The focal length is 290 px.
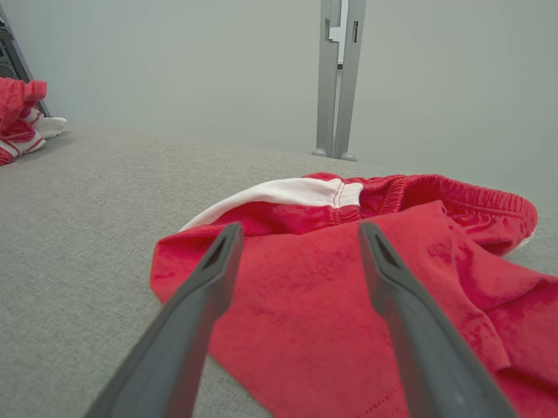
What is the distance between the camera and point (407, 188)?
211 millimetres

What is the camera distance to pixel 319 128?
0.650 meters

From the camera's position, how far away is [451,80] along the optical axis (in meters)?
0.495

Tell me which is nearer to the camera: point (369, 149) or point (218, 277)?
point (218, 277)

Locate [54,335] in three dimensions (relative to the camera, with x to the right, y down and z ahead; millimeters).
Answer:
(-137, 78, 177)

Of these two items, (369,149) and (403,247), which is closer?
(403,247)

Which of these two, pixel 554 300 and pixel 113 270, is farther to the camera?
pixel 113 270

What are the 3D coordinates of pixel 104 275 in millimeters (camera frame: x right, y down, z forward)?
(-126, 48, 211)

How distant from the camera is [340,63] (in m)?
0.561

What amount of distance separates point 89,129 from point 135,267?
0.383 metres

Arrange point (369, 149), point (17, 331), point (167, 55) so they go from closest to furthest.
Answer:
point (17, 331), point (369, 149), point (167, 55)

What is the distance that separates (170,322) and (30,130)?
0.466m

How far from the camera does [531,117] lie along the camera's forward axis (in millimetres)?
474

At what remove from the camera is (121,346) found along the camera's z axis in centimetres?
16.9

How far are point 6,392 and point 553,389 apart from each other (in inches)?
10.43

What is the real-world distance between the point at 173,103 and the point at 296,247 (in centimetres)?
74.4

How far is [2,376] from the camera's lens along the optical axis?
6.29 inches

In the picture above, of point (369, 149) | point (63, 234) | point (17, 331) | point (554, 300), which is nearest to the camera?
point (554, 300)

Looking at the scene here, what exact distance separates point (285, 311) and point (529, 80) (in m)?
0.578

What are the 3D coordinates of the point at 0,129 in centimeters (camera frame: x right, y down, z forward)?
(-34.7, -9.9, 35.6)

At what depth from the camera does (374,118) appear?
0.588 m

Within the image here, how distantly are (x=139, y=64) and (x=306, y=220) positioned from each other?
0.778 metres

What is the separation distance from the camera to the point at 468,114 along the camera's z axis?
0.512 metres
